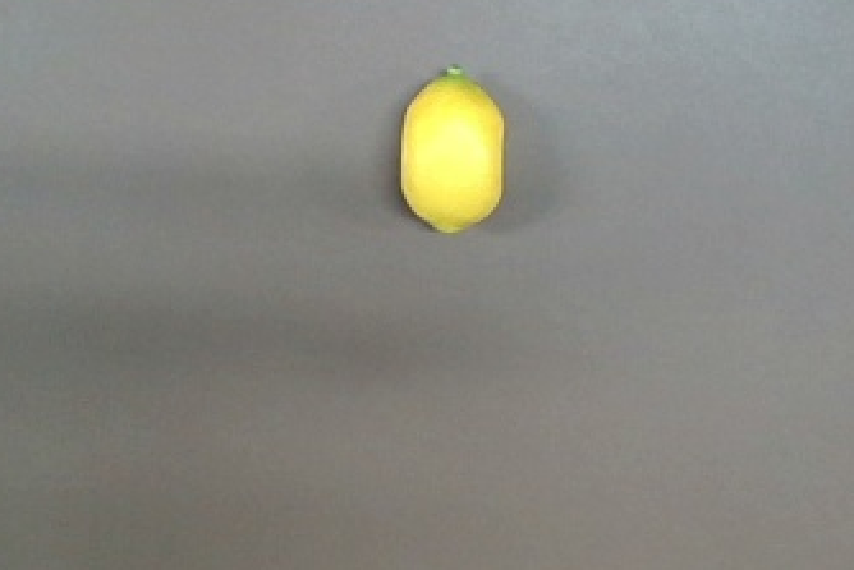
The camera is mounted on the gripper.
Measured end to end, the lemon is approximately 91 millimetres.
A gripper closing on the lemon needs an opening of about 54 millimetres.
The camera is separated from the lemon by 528 millimetres.
